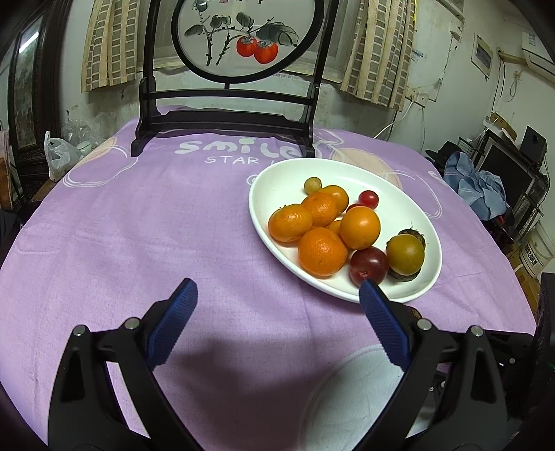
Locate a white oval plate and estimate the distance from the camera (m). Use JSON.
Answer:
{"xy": [288, 180], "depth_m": 0.288}

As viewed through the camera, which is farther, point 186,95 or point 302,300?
point 186,95

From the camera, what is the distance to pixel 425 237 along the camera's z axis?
0.236 metres

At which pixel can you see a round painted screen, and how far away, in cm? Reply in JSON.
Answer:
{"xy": [242, 38], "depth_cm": 26.6}

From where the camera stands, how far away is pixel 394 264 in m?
0.170

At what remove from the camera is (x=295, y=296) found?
17.8 cm

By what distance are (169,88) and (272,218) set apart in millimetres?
984

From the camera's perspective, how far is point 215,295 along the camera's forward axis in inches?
6.51

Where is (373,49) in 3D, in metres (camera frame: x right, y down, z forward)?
(0.372, -0.662, 0.561)

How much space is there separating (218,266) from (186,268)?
3.0 cm

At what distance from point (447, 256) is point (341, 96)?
920 mm

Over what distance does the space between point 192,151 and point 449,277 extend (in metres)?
0.447

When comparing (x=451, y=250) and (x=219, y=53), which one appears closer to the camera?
(x=451, y=250)

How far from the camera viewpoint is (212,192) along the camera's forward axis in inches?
10.30

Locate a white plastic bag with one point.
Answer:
(61,155)

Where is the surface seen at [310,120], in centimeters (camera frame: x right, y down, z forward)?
(6.2, -18.8, 36.9)

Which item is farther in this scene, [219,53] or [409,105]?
[409,105]

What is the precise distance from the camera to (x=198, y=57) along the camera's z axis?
30.0 centimetres

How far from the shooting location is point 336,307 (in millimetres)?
174

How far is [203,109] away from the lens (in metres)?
0.379
